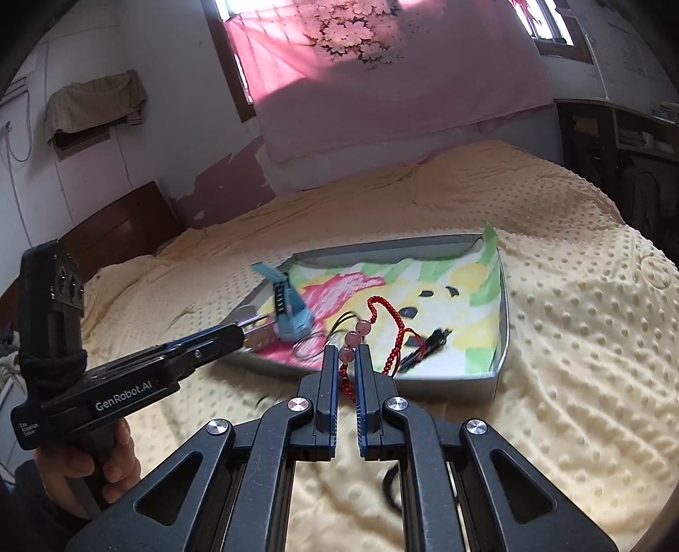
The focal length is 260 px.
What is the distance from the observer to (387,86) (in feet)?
2.684

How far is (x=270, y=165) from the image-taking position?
3.951 ft

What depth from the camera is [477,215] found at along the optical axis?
0.470 m

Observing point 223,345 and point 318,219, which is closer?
point 223,345

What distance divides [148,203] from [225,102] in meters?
0.852

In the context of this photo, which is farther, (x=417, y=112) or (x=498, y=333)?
(x=417, y=112)

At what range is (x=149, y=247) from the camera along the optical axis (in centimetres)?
133.0

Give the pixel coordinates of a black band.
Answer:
(388, 488)

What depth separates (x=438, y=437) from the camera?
0.211 ft

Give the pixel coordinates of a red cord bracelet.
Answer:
(378, 323)

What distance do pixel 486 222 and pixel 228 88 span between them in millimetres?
1368

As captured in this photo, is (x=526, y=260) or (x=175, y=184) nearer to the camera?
(x=526, y=260)

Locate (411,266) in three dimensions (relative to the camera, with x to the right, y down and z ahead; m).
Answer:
(0.101, -0.029, 0.365)

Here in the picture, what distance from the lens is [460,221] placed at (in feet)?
1.661

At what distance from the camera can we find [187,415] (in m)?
0.247

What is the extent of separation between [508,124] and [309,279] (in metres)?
1.018

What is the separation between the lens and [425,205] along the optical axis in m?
0.684

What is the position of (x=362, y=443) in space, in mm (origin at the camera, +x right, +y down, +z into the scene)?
(6, 46, 67)

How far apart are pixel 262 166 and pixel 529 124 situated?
4.239 ft
